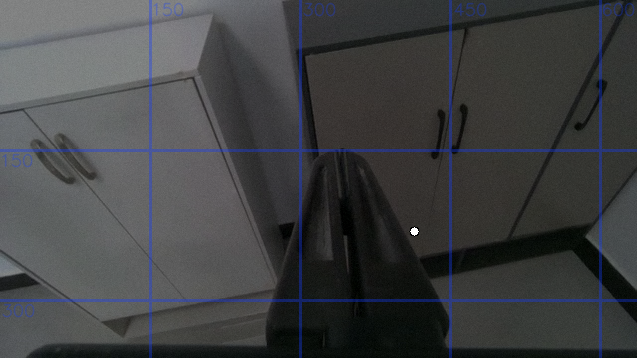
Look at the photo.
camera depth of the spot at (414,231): 101.9 cm
